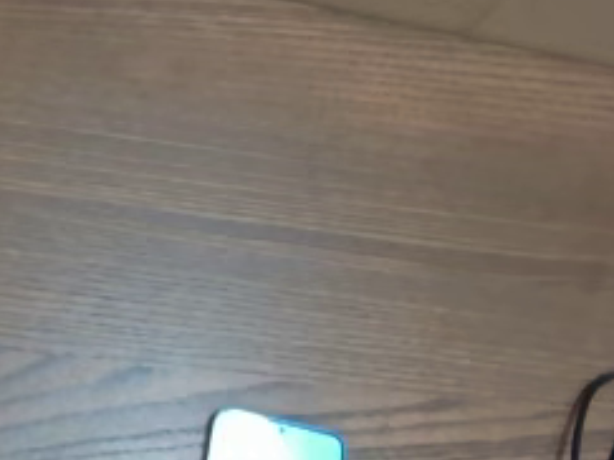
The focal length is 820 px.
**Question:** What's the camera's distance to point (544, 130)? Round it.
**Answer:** Approximately 61 cm.

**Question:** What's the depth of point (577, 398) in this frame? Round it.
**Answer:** Estimated at 54 cm.

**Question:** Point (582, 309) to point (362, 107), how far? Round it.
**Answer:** Looks like 19 cm.

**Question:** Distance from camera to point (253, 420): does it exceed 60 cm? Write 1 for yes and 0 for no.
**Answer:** 0

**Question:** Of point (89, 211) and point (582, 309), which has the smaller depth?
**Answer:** It's point (89, 211).

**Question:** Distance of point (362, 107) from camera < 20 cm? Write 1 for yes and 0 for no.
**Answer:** 0

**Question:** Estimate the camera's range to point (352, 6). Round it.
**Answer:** Maybe 57 cm.

